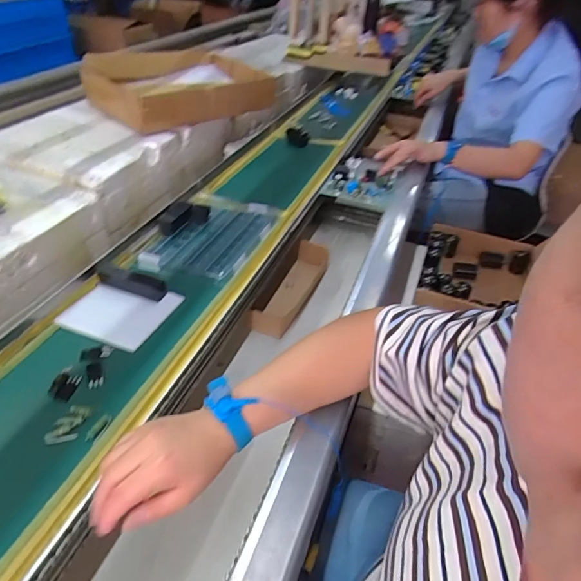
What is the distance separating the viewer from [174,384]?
1.629 ft

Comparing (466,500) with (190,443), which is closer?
(466,500)

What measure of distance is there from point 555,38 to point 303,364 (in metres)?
1.086

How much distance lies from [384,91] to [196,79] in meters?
0.631

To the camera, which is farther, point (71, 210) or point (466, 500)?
point (71, 210)

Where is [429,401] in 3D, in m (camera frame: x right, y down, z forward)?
(0.120, 0.096, 0.376)

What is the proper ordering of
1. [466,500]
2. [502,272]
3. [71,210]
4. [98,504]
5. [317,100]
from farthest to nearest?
[317,100] > [502,272] > [71,210] > [98,504] > [466,500]

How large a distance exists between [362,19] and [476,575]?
2.029m

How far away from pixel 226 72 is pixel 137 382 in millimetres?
892

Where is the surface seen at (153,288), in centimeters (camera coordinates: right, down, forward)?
(-18.2, -0.2, 58.2)

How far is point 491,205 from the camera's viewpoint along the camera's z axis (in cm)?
123.4

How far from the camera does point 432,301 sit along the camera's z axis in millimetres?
908

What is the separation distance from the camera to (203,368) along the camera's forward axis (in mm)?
548

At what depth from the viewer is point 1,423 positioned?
450 millimetres

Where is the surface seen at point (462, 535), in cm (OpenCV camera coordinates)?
(10.4, 14.9, 26.5)

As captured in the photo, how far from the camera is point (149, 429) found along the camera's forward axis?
0.373 meters

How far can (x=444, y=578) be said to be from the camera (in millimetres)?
258

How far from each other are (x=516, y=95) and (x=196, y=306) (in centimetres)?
97.2

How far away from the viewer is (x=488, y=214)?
124.7 centimetres

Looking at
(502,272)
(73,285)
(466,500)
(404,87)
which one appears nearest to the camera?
(466,500)

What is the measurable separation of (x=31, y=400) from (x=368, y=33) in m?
1.784

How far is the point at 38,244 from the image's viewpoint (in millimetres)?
606

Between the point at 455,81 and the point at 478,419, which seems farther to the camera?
the point at 455,81
